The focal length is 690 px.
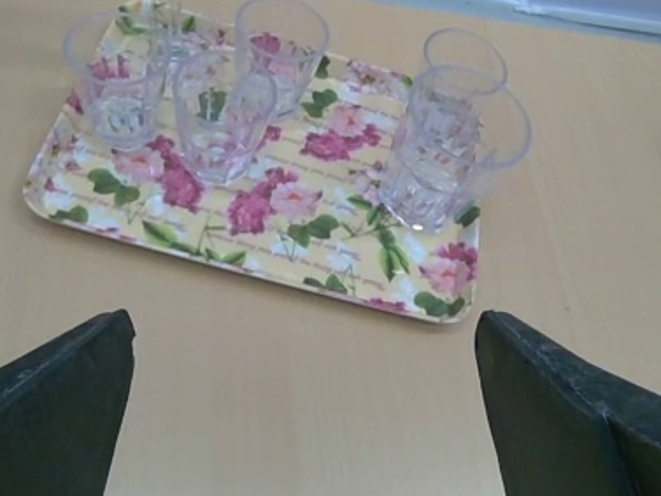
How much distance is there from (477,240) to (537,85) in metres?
0.207

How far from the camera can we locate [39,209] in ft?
1.375

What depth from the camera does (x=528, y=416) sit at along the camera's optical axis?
0.112 meters

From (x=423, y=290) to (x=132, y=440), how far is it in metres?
0.207

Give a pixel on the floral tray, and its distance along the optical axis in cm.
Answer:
[225,253], 44.0 cm

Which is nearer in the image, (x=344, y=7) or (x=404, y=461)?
(x=404, y=461)

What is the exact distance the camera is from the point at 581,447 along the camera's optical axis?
8.8cm

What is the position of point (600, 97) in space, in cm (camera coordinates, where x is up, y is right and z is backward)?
(13.6, 24.4, -61.7)

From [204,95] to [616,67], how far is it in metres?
0.403

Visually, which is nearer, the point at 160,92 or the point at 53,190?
the point at 53,190

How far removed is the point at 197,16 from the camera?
1.749ft

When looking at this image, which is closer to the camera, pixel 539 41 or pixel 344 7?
pixel 344 7

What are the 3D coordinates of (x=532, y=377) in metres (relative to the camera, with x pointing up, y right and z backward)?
(-0.021, 0.032, -0.109)

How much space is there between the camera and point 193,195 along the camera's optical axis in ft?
1.498

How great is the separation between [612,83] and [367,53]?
0.238 m

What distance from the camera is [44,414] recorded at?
0.103 metres

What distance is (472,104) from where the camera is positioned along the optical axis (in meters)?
0.457

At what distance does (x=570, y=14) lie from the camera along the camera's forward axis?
68.0cm
